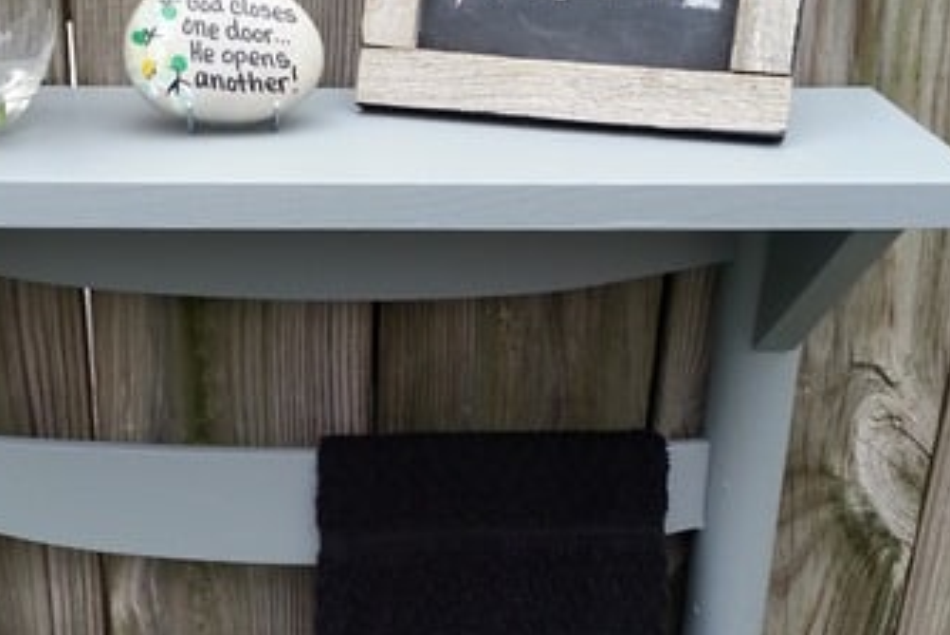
Input: Camera distance of the painted rock?
Output: Roughly 98.7 centimeters.
